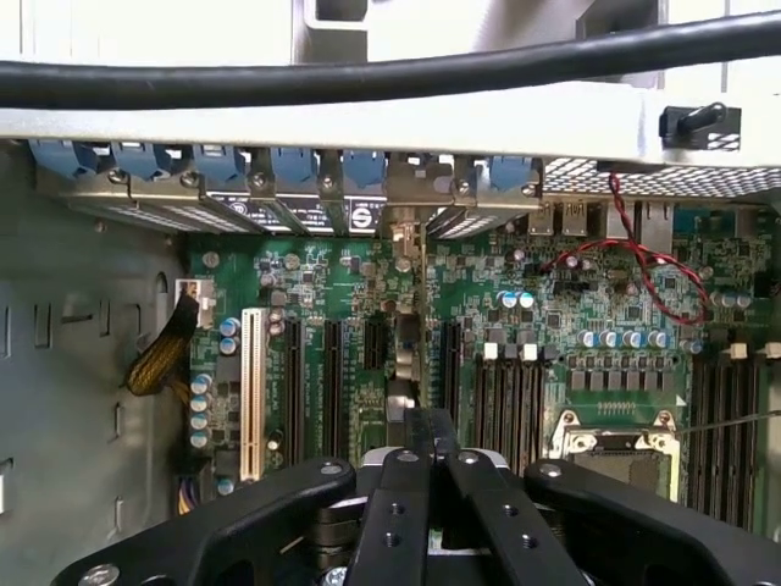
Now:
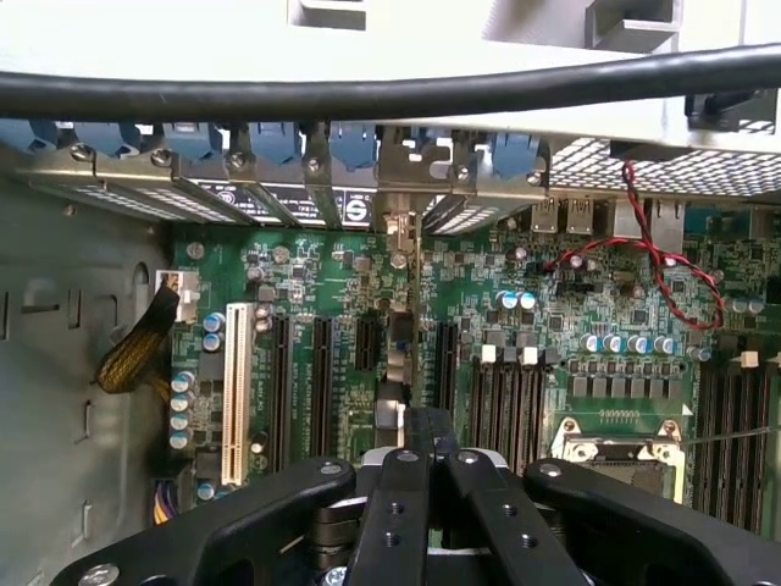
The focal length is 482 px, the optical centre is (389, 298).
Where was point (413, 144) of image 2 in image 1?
[417, 161]
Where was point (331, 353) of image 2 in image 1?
[341, 354]
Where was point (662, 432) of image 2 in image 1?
[657, 423]
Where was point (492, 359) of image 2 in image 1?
[494, 356]
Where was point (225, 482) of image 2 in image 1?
[243, 478]
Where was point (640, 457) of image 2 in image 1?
[637, 446]
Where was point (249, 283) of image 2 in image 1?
[262, 289]
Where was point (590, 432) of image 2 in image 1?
[588, 424]
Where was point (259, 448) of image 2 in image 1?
[275, 445]
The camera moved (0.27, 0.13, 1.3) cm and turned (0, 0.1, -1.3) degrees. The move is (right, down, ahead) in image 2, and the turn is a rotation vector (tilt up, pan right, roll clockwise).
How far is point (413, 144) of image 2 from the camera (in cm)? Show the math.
In image 1: (417, 161)
Lens distortion: small
Corrected for the turn = (417, 161) rotated by (0, -0.1, 1.3) degrees = (419, 162)
Shift in y = 162 - 144 = 18 px
Pixels from centre = 162 - 298 = -136 px
Depth = (focal length * move down - pixels from centre * move ahead) / shift = (482 * 0.13 - (-136) * 1.3) / 18 = (62.66 - (-176.8)) / 18 = 239.46 / 18 = 13.3 cm
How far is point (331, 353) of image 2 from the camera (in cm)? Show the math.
In image 1: (341, 354)
Lens distortion: small
Corrected for the turn = (341, 354) rotated by (0, -0.1, 1.3) degrees = (339, 353)
Shift in x = 339 - 331 = 8 px, too small to triangulate
Depth by eye: about 23.8 cm
